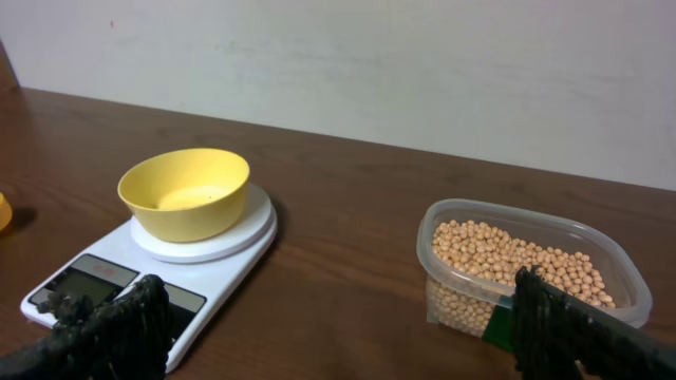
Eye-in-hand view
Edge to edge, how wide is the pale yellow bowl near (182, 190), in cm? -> Roughly 11.0 cm.
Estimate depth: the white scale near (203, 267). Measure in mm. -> Roughly 308 mm.
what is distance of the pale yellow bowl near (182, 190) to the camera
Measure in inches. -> Roughly 14.6 in.
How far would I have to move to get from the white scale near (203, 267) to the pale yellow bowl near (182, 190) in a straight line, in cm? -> Roughly 10.4 cm.
